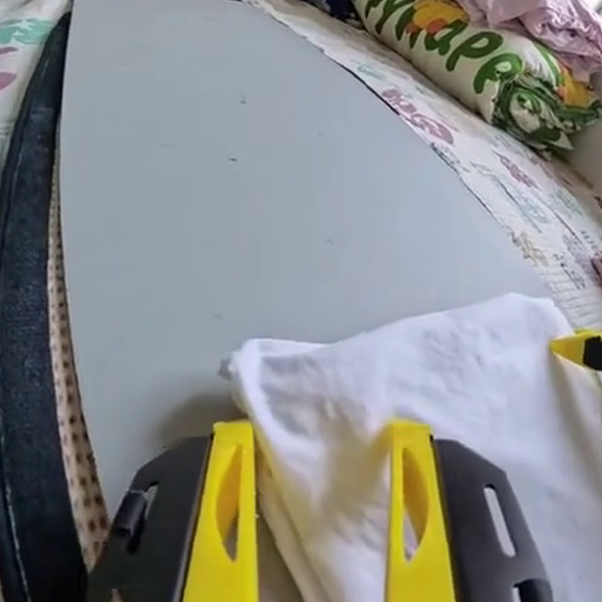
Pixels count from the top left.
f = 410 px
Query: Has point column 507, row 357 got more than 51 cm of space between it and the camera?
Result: No.
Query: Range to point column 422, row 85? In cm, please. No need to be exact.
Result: Around 153 cm.
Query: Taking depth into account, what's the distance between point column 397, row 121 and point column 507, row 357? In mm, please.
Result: Around 677 mm.
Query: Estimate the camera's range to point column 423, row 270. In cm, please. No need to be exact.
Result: Around 47 cm.
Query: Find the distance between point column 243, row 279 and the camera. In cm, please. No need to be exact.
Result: Around 36 cm.
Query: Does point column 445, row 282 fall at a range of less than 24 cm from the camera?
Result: No.
